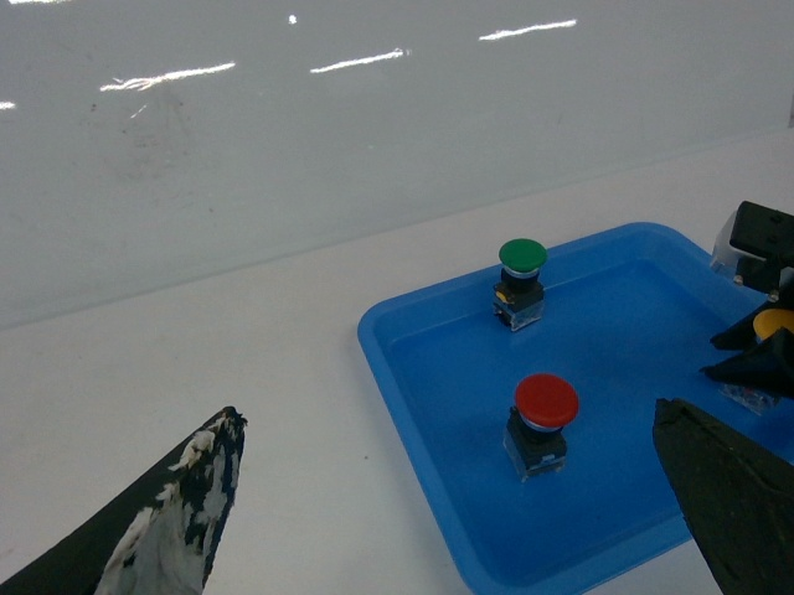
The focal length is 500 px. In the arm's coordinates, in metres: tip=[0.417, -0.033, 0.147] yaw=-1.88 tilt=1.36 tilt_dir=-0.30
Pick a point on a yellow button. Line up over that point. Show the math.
Yellow button: pixel (776, 325)
Spot straight below the gripper: below the picture
Gap right in the picture ~ 0.223 m
Gap up in the picture ~ 0.170 m
Picture right, in the arm's axes = (cos(yaw), sin(yaw)) = (cos(-1.88), sin(-1.88)) = (-0.304, -0.953)
Picture up, in the arm's axes = (-sin(yaw), cos(yaw)) = (0.953, -0.304)
Move = gap right * picture right + gap up * picture up = 0.223 * (-0.304, -0.953) + 0.170 * (0.953, -0.304) = (0.094, -0.264) m
Target = tip + move = (0.417, -0.033) + (0.094, -0.264) = (0.511, -0.297) m
Distance to move = sqrt(0.094**2 + (-0.264)**2) = 0.280 m
Lined up already (within 0.02 m)? 0.280 >= 0.02, so no
